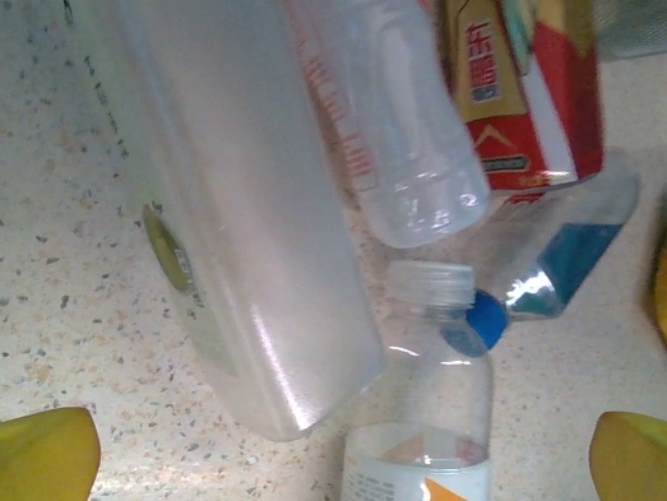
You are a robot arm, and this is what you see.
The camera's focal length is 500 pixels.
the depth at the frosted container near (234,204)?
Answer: 14.2 centimetres.
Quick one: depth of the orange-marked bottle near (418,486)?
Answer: 19.8 centimetres.
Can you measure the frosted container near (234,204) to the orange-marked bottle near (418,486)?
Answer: 13.7 centimetres.
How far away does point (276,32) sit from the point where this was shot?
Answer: 15.1 centimetres.
